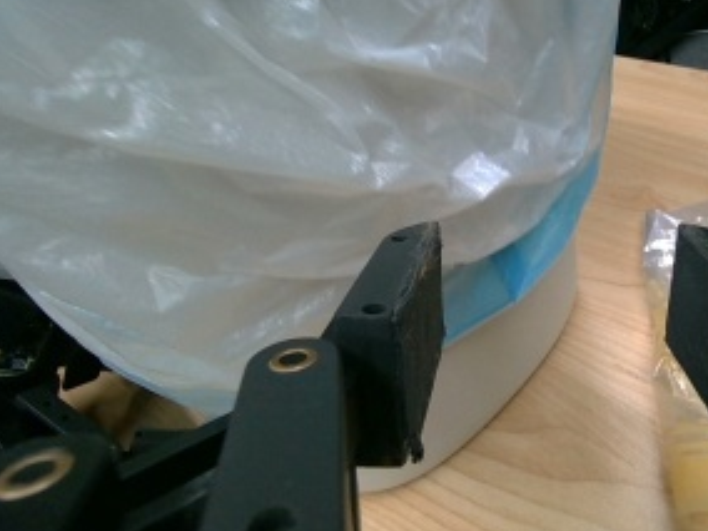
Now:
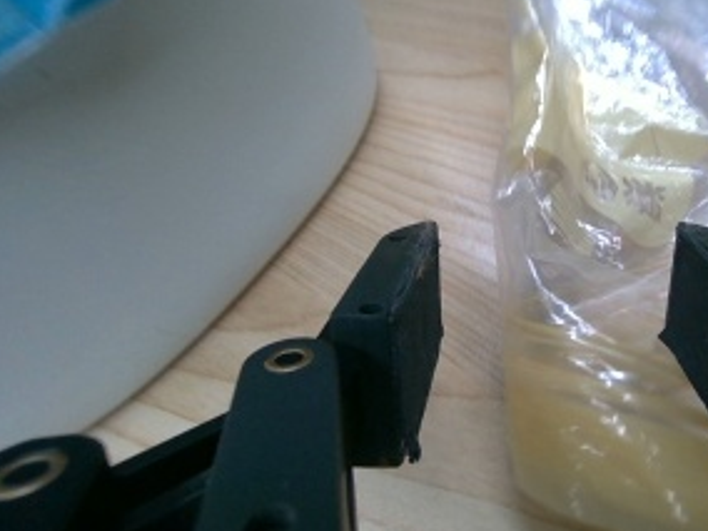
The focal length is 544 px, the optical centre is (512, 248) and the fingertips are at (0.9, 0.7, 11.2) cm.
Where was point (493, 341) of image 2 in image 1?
[654, 451]
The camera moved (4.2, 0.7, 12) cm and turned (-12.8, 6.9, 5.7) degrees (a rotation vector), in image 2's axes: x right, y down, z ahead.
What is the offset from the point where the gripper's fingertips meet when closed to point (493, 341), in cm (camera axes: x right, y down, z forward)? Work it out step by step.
Match in image 1: (654, 451)
Lens distortion: small
Corrected for the turn = (654, 451) rotated by (12.8, -6.9, -5.7) degrees = (592, 308)
Shift in x = 592 - 493 = 99 px
Pixels from centre = 592 - 512 = 80 px
Depth = (focal length × move right - pixels from centre × move ahead) / shift = (544 × 4.2 - 80 × 12) / 99 = (2284.8 - 960) / 99 = 1324.8 / 99 = 13.4 cm
Right of the camera = (x - centre x) × depth / focal length = (493 - 512) × 13.4 / 544 = -0.5 cm
Down from the camera = (y - centre y) × depth / focal length = (341 - 248) × 13.4 / 544 = 2.3 cm
Offset = (right, down, depth) - fingertips = (-0.5, 2.3, 13.4) - (0.9, 0.7, 11.2) = (-1.4, 1.6, 2.2) cm
Would the fingertips close on that exact spot? no
